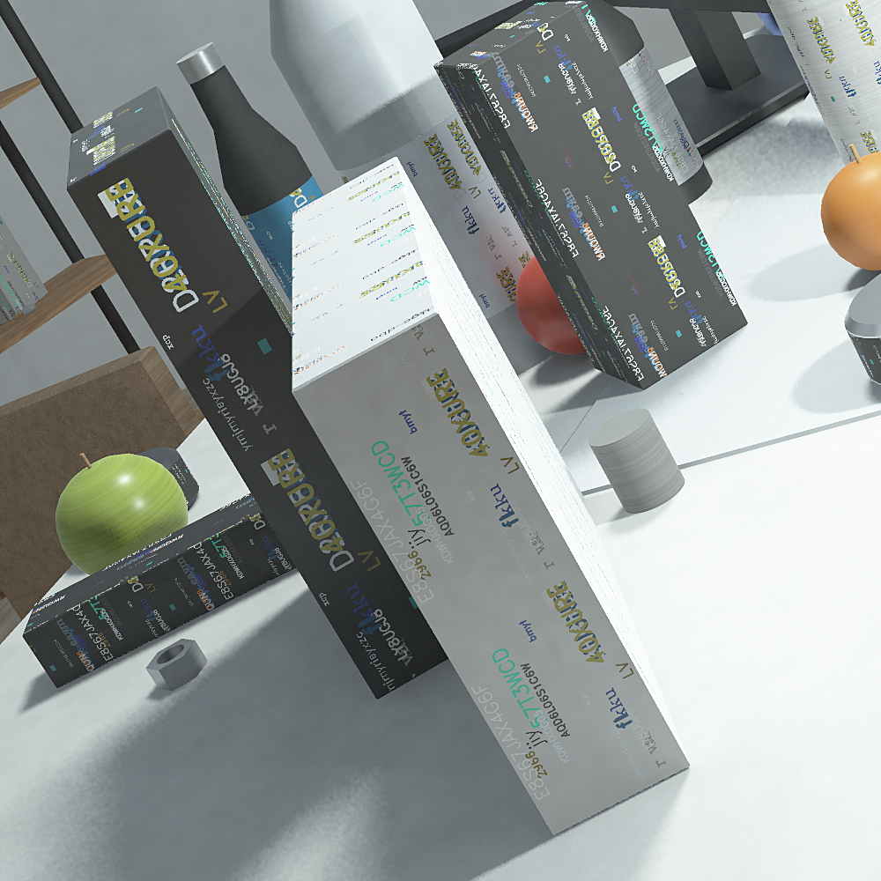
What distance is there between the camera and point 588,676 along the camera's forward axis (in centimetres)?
73.6

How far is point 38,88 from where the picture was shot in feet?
14.022

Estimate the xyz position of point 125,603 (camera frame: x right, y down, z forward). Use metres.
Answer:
(-0.174, 0.090, 1.148)

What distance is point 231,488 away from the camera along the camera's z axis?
1.337 m

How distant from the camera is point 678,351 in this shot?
1.108 meters

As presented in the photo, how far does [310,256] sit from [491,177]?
0.380m

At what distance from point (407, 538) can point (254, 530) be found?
0.431m

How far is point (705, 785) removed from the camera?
0.734 m

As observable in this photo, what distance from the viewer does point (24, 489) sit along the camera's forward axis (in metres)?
2.649

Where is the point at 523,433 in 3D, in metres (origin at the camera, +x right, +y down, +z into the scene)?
(0.032, -0.003, 0.807)

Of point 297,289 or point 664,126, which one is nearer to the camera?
point 297,289

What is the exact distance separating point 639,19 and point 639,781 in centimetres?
352.2

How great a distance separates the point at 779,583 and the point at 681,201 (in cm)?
31.2

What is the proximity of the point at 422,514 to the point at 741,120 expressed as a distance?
32.25 inches

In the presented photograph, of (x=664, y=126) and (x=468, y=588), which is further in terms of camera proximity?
(x=664, y=126)

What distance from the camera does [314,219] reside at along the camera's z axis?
3.046 ft

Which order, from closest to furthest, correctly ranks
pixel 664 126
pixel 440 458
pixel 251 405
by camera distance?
pixel 440 458
pixel 251 405
pixel 664 126

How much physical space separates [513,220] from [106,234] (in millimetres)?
417

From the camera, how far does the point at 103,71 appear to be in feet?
13.942

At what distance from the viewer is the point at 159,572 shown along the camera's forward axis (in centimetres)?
114.3

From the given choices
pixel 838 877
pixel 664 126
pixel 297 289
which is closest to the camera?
pixel 838 877

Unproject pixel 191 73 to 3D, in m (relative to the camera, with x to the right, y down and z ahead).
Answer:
(-0.175, -0.258, 1.460)
